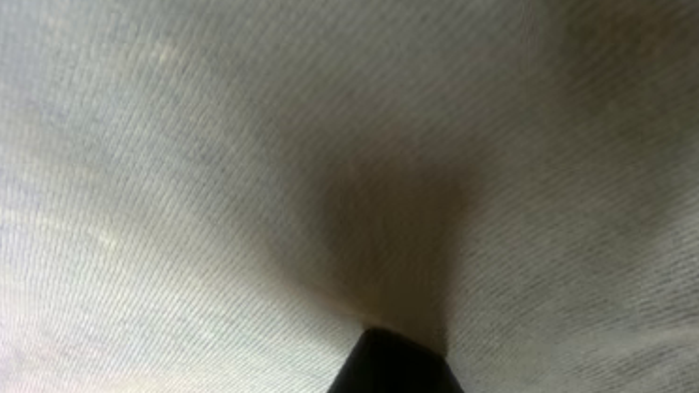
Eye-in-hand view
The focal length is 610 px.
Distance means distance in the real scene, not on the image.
The straight-line distance between point 47,224 and point 666,331 is 87 millimetres.
From the viewpoint of this photo, point 666,331 is 74 millimetres away.
The depth of point 200,151 is 72 millimetres.
The depth at point 406,188 is 67 millimetres.
